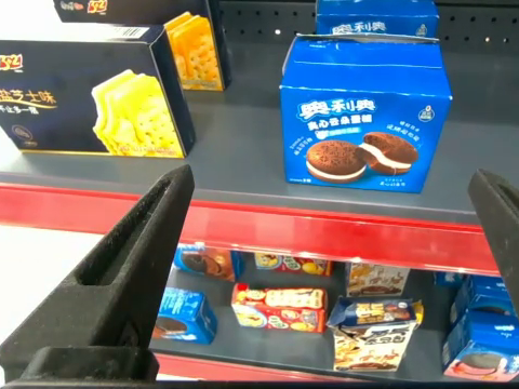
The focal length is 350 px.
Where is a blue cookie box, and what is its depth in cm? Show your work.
Location: (345, 16)
Endpoints: (317, 15), (438, 19)
Size in pixels = √((438 − 317)² + (19 − 15)²) = 121 px
Physical size ≈ 9.1 cm
Depth = focal length × physical size / size in pixels = 350 × 9.1 / 121 = 26.3 cm
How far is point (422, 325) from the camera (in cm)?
58.6
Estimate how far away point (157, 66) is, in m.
0.239
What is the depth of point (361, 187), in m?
0.266
